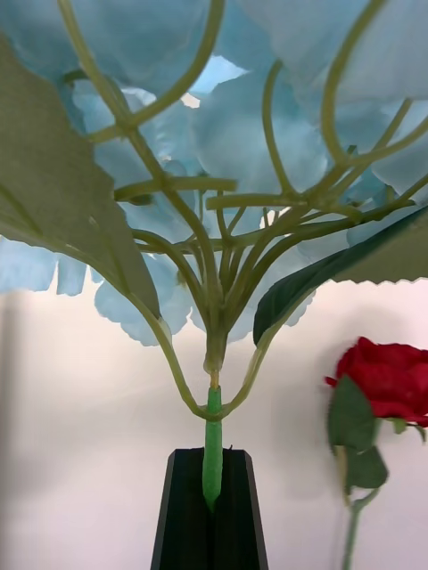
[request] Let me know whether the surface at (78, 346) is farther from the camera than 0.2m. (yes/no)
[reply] yes
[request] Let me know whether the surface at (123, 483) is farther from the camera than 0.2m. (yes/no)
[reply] yes
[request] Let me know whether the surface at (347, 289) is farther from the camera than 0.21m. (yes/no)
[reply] yes
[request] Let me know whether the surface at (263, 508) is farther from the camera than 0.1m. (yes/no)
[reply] yes
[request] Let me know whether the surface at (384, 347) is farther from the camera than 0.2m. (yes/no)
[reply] yes
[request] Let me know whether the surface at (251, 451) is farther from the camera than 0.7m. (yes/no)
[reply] no
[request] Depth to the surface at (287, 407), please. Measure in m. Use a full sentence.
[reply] By my estimate, the surface at (287, 407) is 0.317m from the camera.
